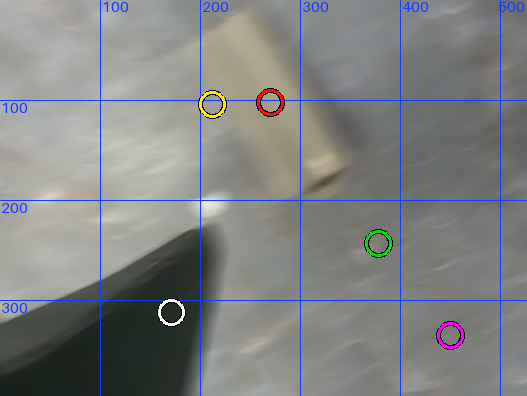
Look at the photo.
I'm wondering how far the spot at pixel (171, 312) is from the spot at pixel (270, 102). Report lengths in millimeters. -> 88
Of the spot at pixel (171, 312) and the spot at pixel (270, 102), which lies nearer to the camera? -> spot at pixel (171, 312)
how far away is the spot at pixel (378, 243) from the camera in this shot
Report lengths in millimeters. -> 217
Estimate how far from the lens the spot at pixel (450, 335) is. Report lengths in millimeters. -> 230
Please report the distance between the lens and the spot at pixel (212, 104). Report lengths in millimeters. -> 201
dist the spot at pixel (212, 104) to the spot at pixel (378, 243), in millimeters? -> 73
